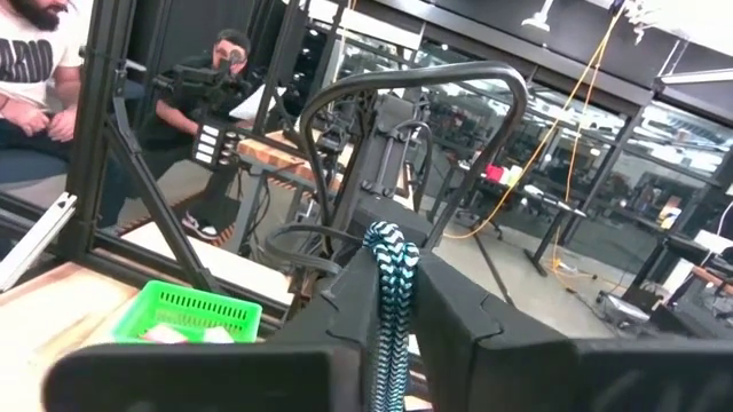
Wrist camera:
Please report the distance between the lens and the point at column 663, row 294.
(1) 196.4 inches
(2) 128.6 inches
2

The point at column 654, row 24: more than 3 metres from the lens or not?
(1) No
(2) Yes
2

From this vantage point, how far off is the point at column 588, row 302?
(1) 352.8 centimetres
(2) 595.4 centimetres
1

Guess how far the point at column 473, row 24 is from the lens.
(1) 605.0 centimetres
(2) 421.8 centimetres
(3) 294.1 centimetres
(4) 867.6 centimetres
2

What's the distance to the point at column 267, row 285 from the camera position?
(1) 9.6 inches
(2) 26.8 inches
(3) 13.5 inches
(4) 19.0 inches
2

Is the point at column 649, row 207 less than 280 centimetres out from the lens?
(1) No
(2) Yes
1

